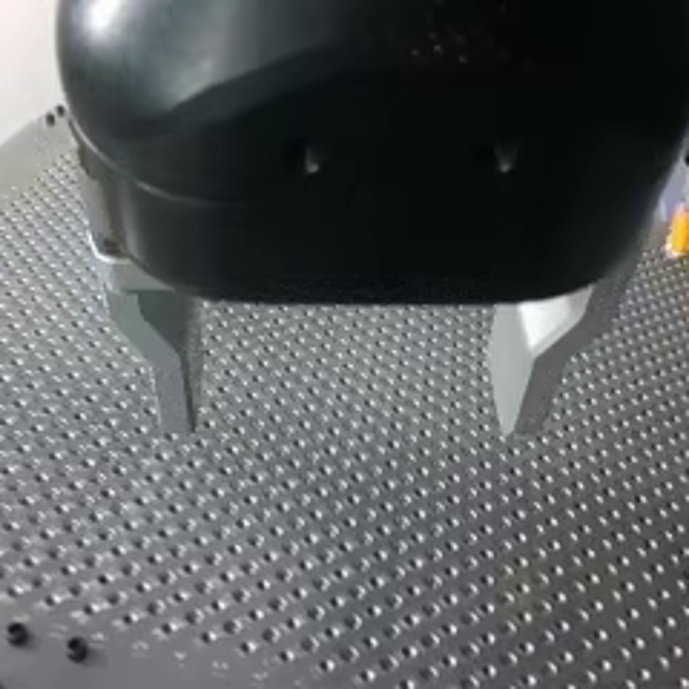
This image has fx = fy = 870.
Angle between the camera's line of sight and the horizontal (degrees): 33
